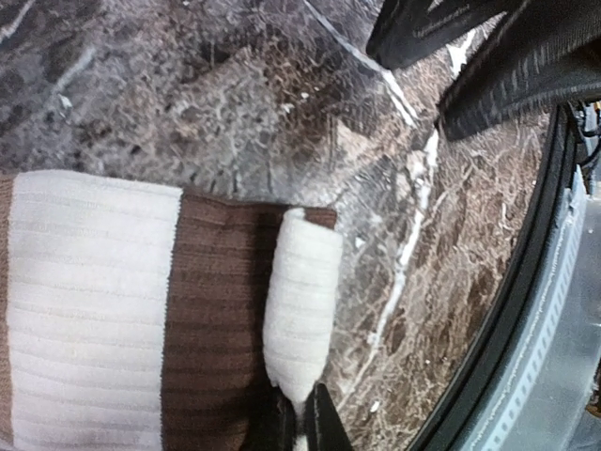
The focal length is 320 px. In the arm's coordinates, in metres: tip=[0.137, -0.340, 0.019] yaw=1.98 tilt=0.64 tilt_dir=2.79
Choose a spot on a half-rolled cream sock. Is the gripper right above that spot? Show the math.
Half-rolled cream sock: pixel (301, 298)
Spot straight below the gripper: (283, 381)
Error right in the picture ≈ -0.004 m
Error up in the picture ≈ 0.033 m
Picture right, in the arm's axes = (cos(yaw), sin(yaw)) = (cos(1.98), sin(1.98)) = (-0.398, 0.917)
Picture up, in the arm's axes = (-sin(yaw), cos(yaw)) = (-0.917, -0.398)
Move = error right * picture right + error up * picture up = -0.004 * (-0.398, 0.917) + 0.033 * (-0.917, -0.398) = (-0.029, -0.017) m
Goal = tip + move = (0.137, -0.340) + (-0.029, -0.017) = (0.108, -0.357) m
Distance to move = sqrt((-0.029)^2 + (-0.017)^2) = 0.034 m
Lined up (within 0.02 m)? 0.034 >= 0.02, so no
